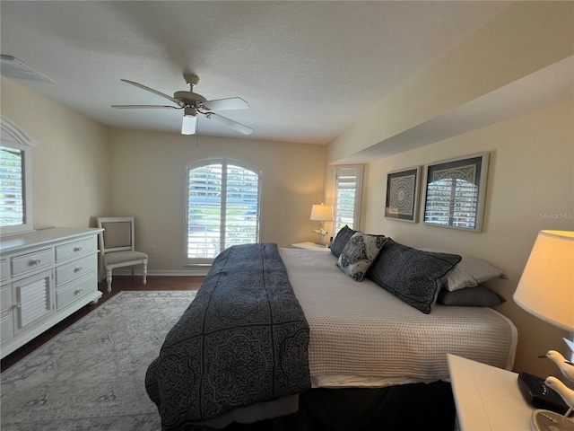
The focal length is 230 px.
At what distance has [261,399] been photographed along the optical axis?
3.71 ft

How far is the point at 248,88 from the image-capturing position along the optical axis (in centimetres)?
219

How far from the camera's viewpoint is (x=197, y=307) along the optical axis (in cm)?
139

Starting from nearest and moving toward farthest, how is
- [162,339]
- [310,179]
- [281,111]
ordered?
1. [162,339]
2. [281,111]
3. [310,179]

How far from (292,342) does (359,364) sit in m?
0.41

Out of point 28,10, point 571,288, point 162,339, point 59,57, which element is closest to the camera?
point 571,288

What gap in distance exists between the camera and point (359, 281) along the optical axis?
80.9 inches

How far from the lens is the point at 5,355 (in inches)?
70.8

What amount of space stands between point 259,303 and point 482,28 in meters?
2.05

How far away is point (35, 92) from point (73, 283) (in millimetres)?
2081

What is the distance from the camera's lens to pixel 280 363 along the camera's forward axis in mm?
1169

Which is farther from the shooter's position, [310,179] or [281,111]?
[310,179]

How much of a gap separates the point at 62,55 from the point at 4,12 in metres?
0.43

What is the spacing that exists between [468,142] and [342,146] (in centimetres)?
176

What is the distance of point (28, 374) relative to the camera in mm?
1761

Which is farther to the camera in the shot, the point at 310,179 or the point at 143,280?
the point at 310,179

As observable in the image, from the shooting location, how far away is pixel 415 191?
97.9 inches

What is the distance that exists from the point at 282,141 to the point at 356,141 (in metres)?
1.66

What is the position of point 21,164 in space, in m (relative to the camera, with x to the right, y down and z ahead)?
(-2.72, -0.52, 2.36)

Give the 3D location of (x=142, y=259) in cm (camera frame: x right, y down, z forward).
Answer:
(-224, 67, 356)

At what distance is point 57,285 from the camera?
2.30 m

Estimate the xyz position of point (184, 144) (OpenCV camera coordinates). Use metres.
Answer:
(-1.76, -1.22, 3.96)
